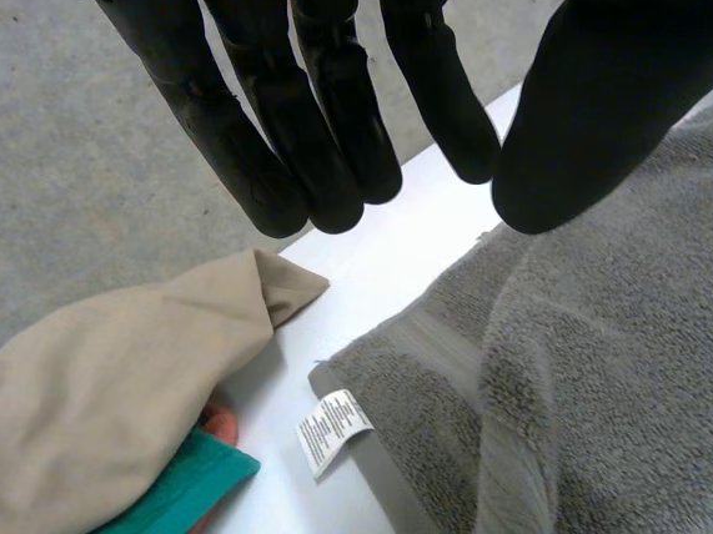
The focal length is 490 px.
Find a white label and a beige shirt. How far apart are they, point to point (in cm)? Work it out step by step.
White label: pixel (331, 428), depth ≈ 29.6 cm
Beige shirt: pixel (110, 384), depth ≈ 28.4 cm
Difference in the image plane ≈ 13.1 cm
Depth difference = 29.6 − 28.4 = 1.2 cm
Total distance = √(difference in the image plane² + depth difference²) = √(13.1² + 1.2²) = 13.2 cm
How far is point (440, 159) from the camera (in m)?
0.67
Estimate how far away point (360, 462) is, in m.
0.27
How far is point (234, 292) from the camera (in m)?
0.37
